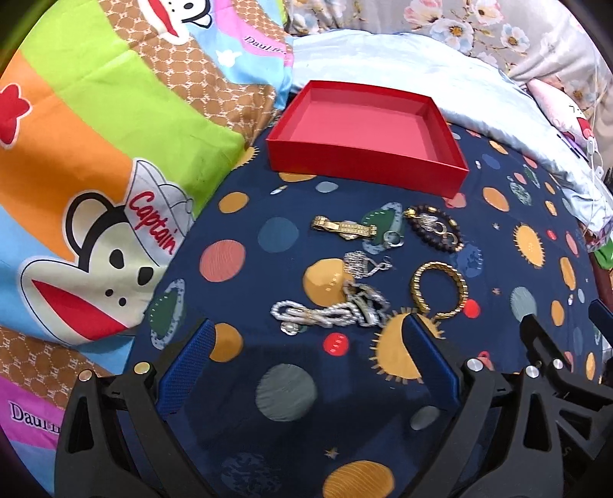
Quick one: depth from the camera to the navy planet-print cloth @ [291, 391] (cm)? 16.1 cm
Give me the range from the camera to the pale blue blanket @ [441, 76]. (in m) 0.459 m
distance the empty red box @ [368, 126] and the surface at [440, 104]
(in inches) 7.2 in
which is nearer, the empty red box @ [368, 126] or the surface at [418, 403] the surface at [418, 403]
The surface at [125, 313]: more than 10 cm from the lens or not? yes
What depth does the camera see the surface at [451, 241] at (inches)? 8.8 in
